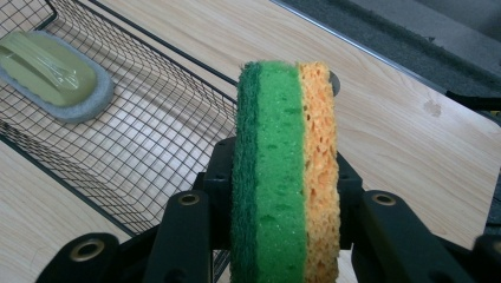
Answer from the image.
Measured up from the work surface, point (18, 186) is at 0.0 centimetres.
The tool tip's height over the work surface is 18.6 centimetres.
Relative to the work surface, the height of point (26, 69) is 3.5 centimetres.
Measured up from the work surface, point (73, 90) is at 3.6 centimetres.
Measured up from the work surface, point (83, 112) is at 1.9 centimetres.
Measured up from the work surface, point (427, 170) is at 0.0 centimetres.
